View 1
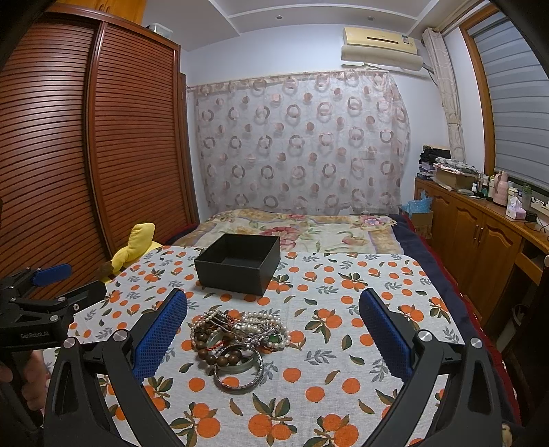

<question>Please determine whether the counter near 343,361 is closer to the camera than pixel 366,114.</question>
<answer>Yep.</answer>
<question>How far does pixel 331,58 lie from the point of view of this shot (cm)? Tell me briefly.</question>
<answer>That's 160 centimetres.</answer>
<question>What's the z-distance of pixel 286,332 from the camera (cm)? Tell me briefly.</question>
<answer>Somewhere near 26 centimetres.</answer>
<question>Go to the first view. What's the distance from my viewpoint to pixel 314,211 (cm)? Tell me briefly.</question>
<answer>Estimated at 225 centimetres.</answer>
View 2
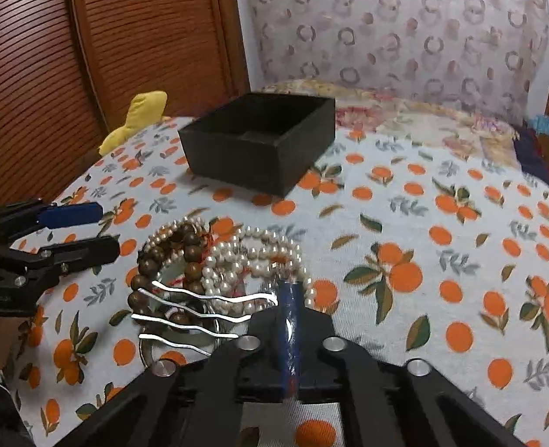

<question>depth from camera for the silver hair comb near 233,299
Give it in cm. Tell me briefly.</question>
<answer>Estimated at 17 centimetres.</answer>
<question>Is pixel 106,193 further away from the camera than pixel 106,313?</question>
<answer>Yep.</answer>
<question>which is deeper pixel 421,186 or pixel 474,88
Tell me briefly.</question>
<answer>Pixel 474,88 is the farther one.</answer>
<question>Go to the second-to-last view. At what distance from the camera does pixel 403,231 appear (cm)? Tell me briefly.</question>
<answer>Roughly 116 centimetres.</answer>
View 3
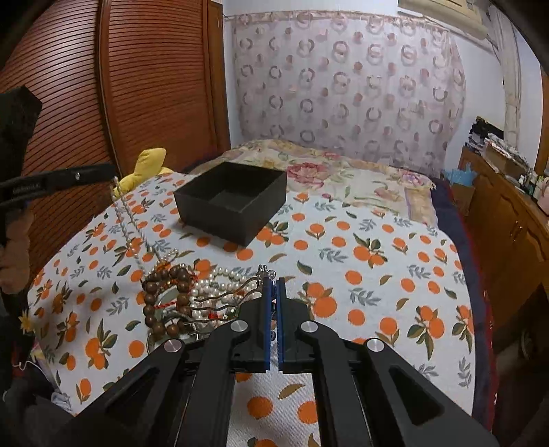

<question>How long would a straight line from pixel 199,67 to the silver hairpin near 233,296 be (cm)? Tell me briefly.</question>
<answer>I'd say 134 centimetres.</answer>
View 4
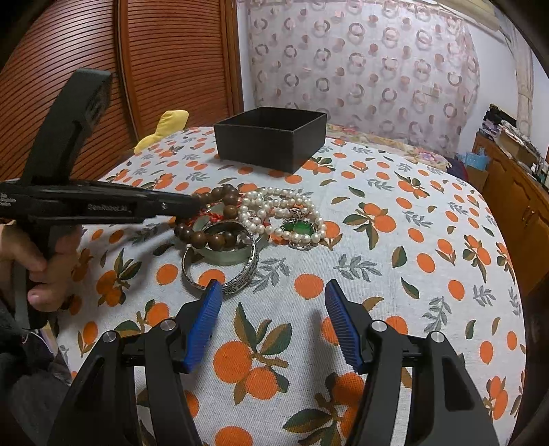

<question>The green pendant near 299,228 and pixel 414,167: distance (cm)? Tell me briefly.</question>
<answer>The distance is about 26 centimetres.</answer>
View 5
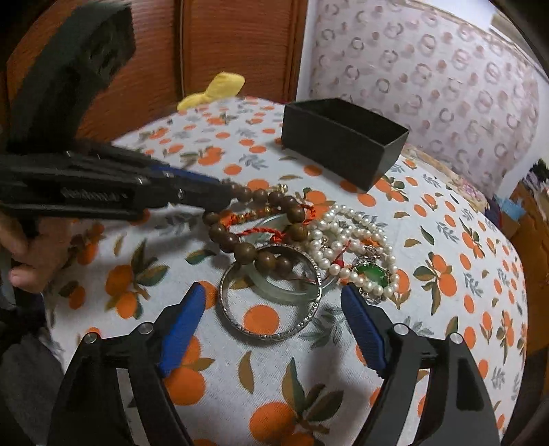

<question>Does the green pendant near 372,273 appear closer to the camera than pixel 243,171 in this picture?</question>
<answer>Yep.</answer>
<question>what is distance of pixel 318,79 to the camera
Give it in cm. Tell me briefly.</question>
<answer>Roughly 177 centimetres from the viewpoint.</answer>
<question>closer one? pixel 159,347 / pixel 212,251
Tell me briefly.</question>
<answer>Pixel 159,347.</answer>
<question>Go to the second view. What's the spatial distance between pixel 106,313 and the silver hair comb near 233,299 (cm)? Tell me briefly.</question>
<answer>Approximately 11 centimetres.</answer>
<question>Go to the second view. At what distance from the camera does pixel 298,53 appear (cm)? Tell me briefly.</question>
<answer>Estimated at 187 centimetres.</answer>
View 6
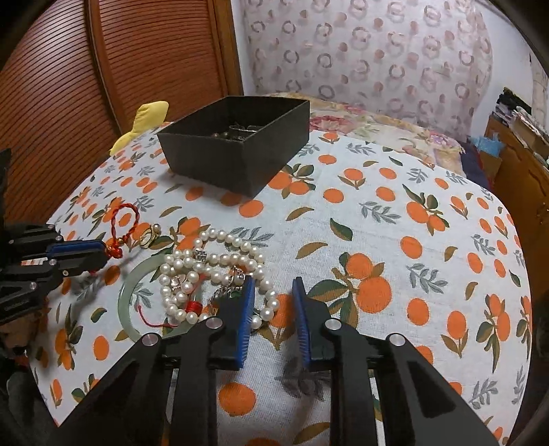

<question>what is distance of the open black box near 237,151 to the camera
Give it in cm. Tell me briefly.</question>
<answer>About 15 centimetres from the camera.</answer>
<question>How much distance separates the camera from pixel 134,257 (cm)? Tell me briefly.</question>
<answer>About 16 centimetres.</answer>
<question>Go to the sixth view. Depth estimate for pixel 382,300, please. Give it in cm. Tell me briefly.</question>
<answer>The camera is 12 centimetres from pixel 382,300.</answer>
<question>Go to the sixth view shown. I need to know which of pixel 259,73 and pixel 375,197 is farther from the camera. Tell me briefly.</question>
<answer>Pixel 259,73, it's more distant.</answer>
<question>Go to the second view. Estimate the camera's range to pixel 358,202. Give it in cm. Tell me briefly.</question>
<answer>Depth: 23 centimetres.</answer>
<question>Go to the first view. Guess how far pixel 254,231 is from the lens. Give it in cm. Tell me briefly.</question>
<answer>Depth: 137 centimetres.</answer>
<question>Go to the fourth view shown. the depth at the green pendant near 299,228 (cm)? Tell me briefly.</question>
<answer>I'd say 18 centimetres.</answer>
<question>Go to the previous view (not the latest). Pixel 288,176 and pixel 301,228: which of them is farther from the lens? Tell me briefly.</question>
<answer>It would be pixel 288,176.</answer>
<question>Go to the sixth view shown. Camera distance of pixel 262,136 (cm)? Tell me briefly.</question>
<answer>The depth is 16 centimetres.</answer>
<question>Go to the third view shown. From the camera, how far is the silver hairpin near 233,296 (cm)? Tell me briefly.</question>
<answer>About 21 centimetres from the camera.</answer>
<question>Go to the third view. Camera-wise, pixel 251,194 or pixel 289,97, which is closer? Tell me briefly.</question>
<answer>That would be pixel 251,194.</answer>
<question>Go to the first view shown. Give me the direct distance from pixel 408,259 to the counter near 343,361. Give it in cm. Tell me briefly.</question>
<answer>Close to 31 centimetres.</answer>
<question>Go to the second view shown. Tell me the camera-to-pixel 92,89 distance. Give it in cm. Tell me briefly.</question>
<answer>Roughly 68 centimetres.</answer>
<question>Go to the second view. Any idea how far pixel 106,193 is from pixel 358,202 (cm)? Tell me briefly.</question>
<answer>Straight line: 31 centimetres.</answer>
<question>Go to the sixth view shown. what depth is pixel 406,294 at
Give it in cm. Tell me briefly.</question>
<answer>Depth: 12 centimetres.</answer>
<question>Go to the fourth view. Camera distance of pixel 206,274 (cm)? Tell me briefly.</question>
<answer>Somewhere near 16 centimetres.</answer>
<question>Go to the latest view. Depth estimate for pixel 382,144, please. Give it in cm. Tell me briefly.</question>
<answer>80 centimetres.</answer>
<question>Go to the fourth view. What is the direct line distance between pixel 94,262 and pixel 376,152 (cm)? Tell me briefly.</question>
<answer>~44 centimetres</answer>
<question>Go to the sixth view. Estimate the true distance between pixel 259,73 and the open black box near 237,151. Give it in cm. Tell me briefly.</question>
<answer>My estimate is 224 centimetres.</answer>
